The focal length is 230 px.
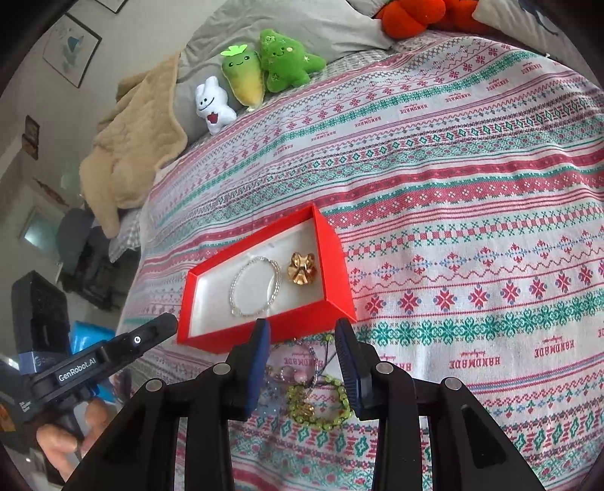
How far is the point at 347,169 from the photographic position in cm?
25.3

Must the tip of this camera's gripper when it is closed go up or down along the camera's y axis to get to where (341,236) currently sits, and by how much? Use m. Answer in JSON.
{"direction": "up", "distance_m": 0.067}

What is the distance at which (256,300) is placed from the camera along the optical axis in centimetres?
20.9

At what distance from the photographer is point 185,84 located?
1.803 ft

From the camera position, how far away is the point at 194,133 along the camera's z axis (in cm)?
65.4

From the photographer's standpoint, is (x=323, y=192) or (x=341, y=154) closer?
(x=323, y=192)

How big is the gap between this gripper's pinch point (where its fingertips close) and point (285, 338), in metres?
0.078

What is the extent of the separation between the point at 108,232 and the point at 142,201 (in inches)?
13.23

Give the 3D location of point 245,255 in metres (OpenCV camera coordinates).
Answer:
(-0.060, -0.010, 0.236)

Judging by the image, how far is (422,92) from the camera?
0.227 m

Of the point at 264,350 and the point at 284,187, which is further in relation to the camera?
the point at 284,187

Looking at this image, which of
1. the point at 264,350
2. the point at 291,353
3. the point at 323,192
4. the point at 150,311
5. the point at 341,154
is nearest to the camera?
the point at 264,350

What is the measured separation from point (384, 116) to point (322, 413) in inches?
13.92

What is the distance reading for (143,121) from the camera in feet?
2.170

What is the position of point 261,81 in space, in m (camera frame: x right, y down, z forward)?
(-0.114, -0.499, 0.475)

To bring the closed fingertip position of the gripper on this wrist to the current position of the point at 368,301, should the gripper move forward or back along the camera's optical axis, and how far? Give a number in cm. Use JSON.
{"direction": "forward", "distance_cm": 5.4}

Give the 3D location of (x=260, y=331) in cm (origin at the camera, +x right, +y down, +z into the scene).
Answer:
(-2.0, 3.0, 10.5)

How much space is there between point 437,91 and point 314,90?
22.0 cm

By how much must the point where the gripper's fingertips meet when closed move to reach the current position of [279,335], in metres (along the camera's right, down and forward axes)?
(-0.021, 0.023, 0.063)

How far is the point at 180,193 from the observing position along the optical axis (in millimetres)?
514

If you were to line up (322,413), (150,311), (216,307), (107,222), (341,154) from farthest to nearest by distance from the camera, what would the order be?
(107,222) → (150,311) → (341,154) → (216,307) → (322,413)

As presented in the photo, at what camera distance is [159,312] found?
0.336 meters

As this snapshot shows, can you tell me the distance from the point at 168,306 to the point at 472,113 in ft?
1.722

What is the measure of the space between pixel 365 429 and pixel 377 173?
0.241 m

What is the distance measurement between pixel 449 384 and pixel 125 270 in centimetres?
213.4

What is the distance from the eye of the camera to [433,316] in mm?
149

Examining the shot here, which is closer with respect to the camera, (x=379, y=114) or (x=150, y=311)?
(x=379, y=114)
